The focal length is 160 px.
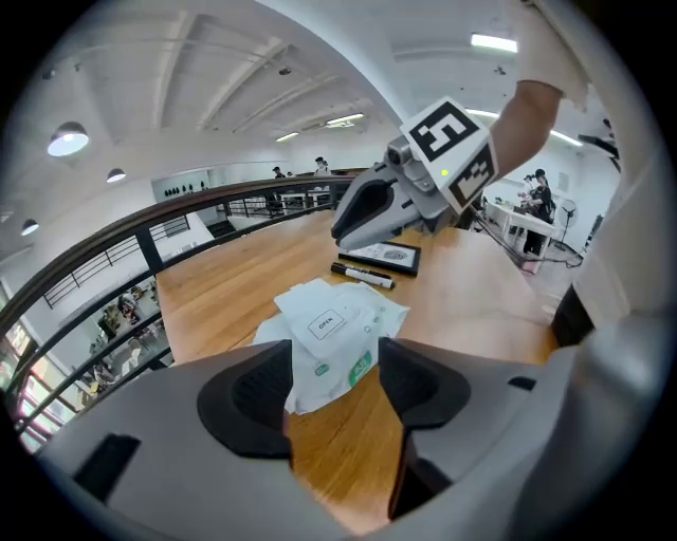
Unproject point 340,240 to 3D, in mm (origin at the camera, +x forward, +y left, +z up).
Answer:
(194, -4, 32)

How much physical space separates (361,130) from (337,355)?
21.403 feet

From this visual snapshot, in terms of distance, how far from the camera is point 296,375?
0.145 metres

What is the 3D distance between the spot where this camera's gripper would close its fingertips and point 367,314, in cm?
9.9

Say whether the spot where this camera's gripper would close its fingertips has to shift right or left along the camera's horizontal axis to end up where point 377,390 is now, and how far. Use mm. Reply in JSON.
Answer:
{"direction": "right", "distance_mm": 38}

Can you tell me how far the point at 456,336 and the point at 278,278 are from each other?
36.1cm

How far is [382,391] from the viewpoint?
0.150 metres

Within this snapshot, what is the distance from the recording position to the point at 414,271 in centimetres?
34.4

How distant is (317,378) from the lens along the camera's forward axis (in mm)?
143

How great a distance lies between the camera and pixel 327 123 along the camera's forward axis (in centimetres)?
415.3

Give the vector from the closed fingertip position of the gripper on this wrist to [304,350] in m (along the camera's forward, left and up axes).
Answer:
(0.056, 0.045, -0.042)

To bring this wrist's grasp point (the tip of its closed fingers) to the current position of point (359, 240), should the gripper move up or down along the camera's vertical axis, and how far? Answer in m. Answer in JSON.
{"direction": "up", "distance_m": 0.083}

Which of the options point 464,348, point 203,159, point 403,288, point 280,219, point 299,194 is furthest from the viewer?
point 203,159

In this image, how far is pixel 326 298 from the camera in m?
0.230

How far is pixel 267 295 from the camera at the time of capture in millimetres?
301

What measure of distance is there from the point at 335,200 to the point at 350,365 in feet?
4.419

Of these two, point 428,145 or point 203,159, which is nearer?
point 428,145

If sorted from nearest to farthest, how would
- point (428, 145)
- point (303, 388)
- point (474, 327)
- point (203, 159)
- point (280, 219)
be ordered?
point (428, 145) < point (303, 388) < point (474, 327) < point (280, 219) < point (203, 159)

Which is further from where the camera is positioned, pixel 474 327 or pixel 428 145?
pixel 474 327

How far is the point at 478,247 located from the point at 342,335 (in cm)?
63.5

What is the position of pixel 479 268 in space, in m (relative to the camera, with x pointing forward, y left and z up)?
(0.361, -0.402, -0.008)

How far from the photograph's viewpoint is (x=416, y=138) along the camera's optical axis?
0.400ft

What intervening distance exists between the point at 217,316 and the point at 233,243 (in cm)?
41.4

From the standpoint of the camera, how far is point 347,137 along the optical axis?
4769 millimetres

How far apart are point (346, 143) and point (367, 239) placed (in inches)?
253.50

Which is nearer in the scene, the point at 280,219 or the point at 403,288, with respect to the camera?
the point at 403,288

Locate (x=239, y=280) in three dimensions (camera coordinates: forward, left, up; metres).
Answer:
(0.345, 0.231, -0.034)
